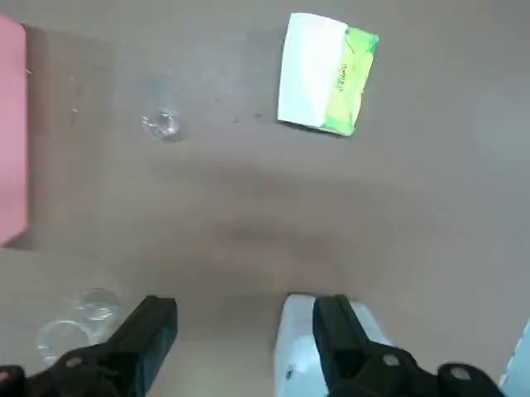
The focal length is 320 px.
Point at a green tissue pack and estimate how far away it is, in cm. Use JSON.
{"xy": [325, 74], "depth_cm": 39.6}
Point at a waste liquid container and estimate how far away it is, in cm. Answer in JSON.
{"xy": [10, 133], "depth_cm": 42.0}
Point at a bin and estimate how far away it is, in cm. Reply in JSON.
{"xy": [290, 356], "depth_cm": 43.8}
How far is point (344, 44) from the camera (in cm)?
38.8
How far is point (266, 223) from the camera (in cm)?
51.3
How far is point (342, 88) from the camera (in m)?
0.402
